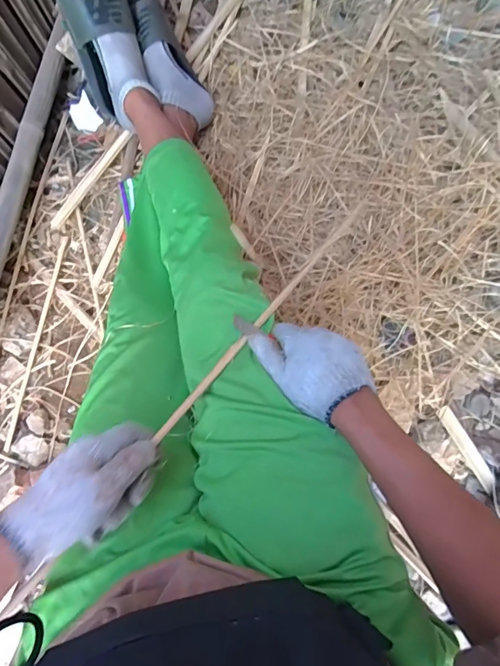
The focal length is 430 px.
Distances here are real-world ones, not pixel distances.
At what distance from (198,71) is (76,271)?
1.641 ft

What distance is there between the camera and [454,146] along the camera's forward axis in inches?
32.14

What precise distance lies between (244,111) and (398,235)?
41.5cm

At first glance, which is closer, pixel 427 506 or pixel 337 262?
pixel 427 506

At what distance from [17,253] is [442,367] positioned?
33.83 inches

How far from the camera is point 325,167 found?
80.5 centimetres

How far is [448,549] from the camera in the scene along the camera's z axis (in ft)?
1.11

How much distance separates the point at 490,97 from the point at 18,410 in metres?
1.11

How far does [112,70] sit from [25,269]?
42.3cm

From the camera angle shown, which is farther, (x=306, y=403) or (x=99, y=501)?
(x=306, y=403)

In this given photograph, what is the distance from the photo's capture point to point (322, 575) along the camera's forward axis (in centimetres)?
39.4

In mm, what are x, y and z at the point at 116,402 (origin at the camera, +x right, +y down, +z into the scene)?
(-169, 89, 545)

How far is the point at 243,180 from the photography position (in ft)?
2.72

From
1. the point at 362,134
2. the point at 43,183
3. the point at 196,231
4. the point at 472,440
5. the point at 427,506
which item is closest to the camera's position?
the point at 427,506

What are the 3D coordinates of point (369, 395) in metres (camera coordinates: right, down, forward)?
(0.123, 0.064, 0.441)

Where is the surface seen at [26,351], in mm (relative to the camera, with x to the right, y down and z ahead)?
(-446, 36, 854)

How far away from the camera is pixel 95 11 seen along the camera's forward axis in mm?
724

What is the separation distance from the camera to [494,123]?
83.2 centimetres

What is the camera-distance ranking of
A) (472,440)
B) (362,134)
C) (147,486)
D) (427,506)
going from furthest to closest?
(362,134) > (472,440) > (147,486) > (427,506)

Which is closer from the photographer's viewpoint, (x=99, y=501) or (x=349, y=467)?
(x=99, y=501)

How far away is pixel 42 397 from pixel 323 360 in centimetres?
62.6

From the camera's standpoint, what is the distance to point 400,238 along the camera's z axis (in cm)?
80.4

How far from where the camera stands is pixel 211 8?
956 mm
